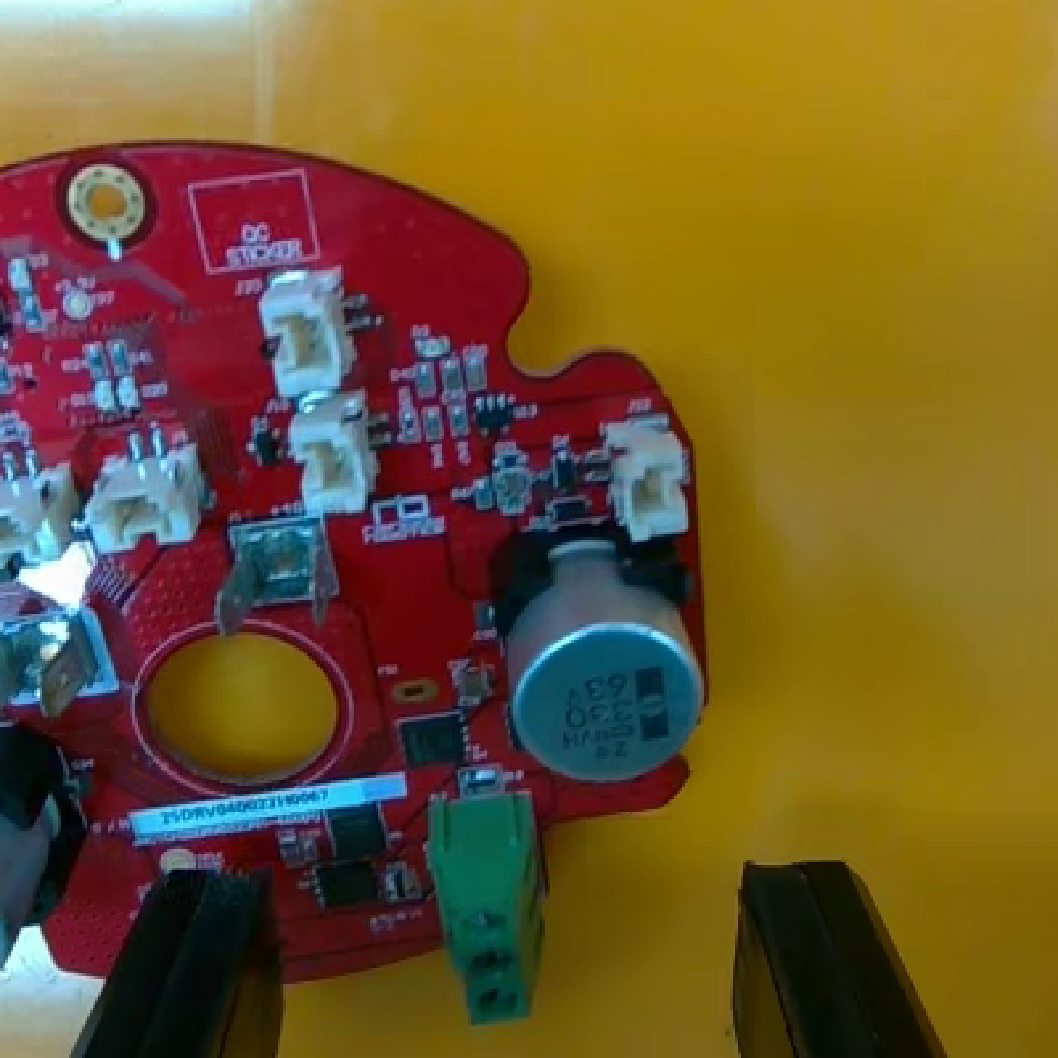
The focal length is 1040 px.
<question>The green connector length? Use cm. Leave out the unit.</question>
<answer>2.2</answer>
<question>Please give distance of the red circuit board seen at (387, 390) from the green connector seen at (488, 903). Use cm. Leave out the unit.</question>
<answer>5.0</answer>
